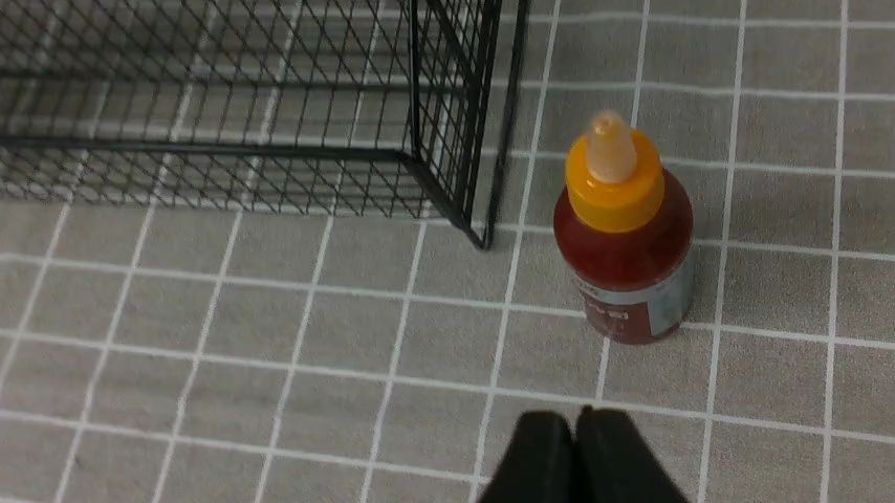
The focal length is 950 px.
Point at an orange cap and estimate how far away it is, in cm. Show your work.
Position in the image: (615, 172)
Endpoints: (573, 146), (656, 212)
Size in pixels = sqrt((656 - 573)^2 + (212 - 146)^2) = 106 px
Physical size: about 3.4 cm
Distance from the camera = focal length * physical size / size in pixels = 950 * 3.4 / 106 = 30.5 cm
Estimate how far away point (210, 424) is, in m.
0.45
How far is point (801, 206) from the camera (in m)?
0.44
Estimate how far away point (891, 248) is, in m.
0.43
